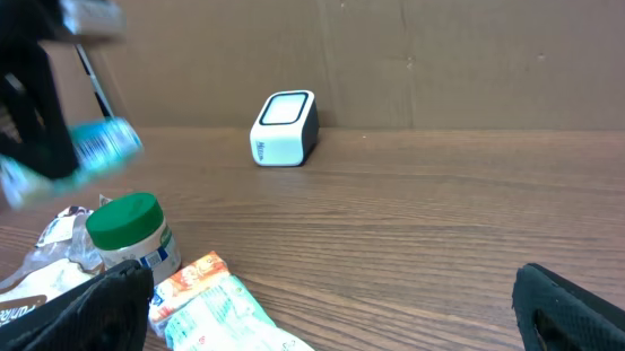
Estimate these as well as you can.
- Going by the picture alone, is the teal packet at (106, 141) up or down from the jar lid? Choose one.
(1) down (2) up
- 2
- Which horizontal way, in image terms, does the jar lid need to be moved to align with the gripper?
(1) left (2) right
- 2
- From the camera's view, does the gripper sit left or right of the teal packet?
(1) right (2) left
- 1
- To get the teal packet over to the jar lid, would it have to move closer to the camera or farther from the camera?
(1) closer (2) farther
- 2
